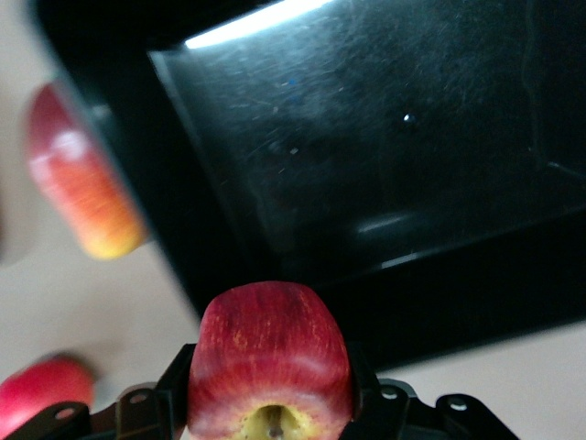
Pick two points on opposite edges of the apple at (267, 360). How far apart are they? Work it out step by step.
Actual size ≈ 5.9 cm
Opposite edges: (191, 360), (349, 360)
Size in the image = 349 - 191 = 158 px
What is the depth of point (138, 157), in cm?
18.5
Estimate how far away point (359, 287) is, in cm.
28.7
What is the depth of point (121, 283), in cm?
31.2
